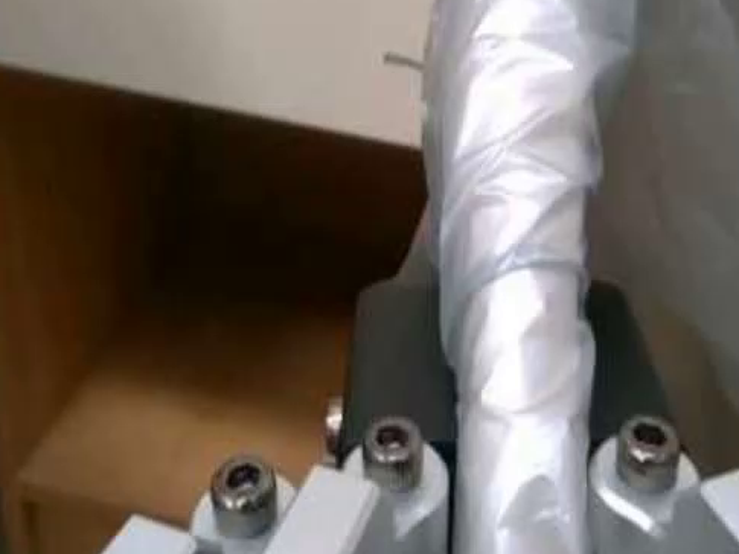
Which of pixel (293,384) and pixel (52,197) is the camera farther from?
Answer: Pixel (293,384) is farther.
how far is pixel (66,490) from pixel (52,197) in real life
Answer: It's about 14.7 centimeters.
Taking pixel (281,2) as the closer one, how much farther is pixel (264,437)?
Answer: Approximately 23.0 centimeters.
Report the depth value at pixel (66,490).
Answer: Pixel (66,490) sits about 51.1 centimeters away.
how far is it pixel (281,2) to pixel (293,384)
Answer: I'd say 30.8 centimeters.
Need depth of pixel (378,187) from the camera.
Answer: It's roughly 71.4 centimeters from the lens.
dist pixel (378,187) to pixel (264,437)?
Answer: I'd say 23.5 centimeters.
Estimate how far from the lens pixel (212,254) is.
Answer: Pixel (212,254) sits about 69.5 centimeters away.
